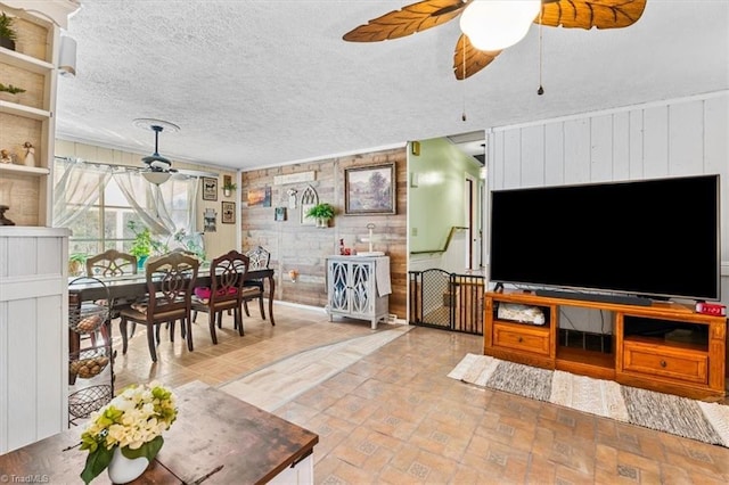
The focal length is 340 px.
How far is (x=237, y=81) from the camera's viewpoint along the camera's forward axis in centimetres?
252

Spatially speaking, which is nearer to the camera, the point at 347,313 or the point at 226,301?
the point at 226,301

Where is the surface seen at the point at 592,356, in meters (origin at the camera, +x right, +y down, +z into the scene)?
(1.92, 0.96, 2.85)

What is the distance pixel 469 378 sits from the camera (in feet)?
8.77

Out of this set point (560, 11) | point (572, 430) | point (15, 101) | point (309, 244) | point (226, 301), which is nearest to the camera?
point (560, 11)

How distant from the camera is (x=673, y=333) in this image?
2.62 metres

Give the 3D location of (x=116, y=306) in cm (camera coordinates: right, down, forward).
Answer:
(-236, 61, 322)

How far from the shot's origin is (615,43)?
2.02 metres

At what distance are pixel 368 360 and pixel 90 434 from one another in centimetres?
238

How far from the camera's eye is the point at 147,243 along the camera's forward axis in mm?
4602

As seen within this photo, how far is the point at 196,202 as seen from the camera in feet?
17.3

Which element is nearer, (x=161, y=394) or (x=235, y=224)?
(x=161, y=394)

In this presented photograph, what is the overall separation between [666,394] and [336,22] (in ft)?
10.8

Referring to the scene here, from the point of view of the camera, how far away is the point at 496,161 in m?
3.61

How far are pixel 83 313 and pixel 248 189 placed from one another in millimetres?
3630

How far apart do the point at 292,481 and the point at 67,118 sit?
13.2 feet

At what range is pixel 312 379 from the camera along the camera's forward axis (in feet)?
8.87

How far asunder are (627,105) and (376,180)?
8.69 ft

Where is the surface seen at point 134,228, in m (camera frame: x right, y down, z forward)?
(-3.15, -0.20, 4.64)

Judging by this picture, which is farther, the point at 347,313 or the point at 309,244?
the point at 309,244

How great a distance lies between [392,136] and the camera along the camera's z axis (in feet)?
12.9

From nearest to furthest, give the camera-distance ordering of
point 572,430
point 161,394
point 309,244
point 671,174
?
point 161,394
point 572,430
point 671,174
point 309,244

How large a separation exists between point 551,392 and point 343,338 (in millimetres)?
2049
